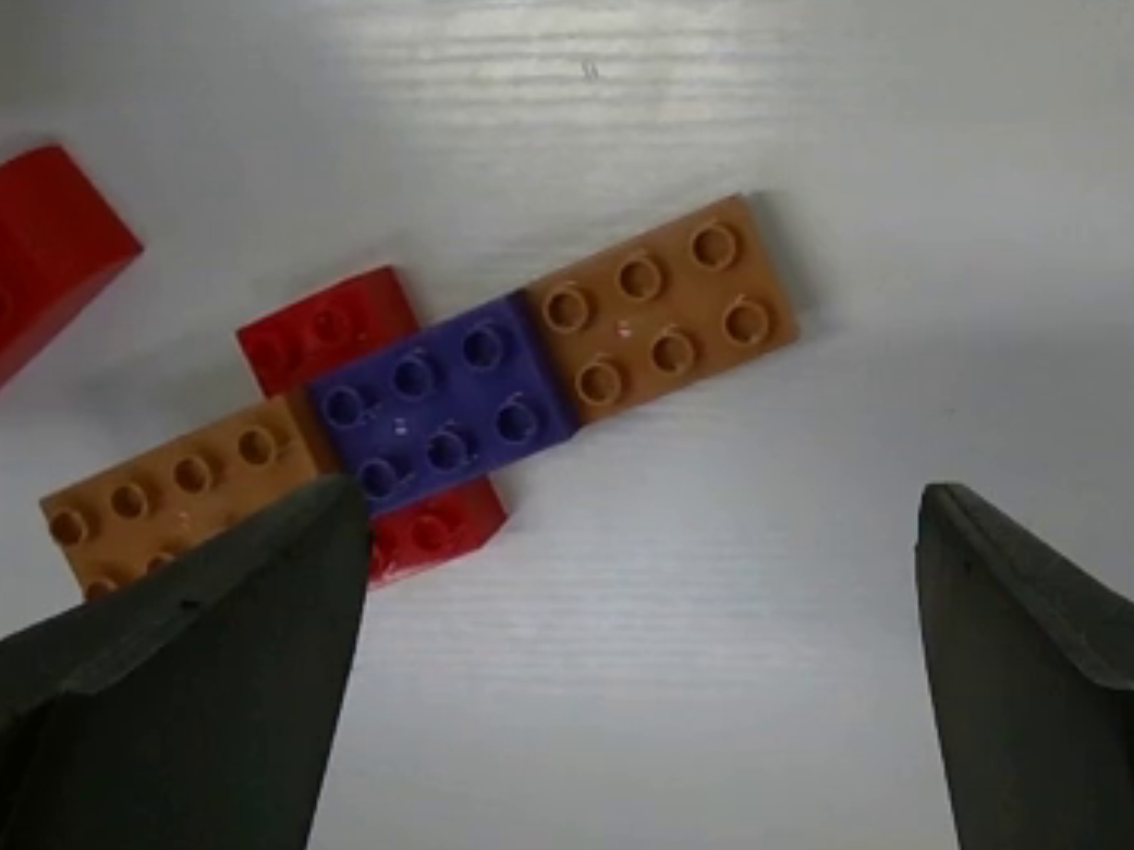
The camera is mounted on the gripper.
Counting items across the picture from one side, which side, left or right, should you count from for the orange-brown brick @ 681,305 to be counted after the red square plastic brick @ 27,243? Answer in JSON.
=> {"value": "left"}
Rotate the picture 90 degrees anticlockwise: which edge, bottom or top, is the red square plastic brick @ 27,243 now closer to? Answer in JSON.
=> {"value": "bottom"}
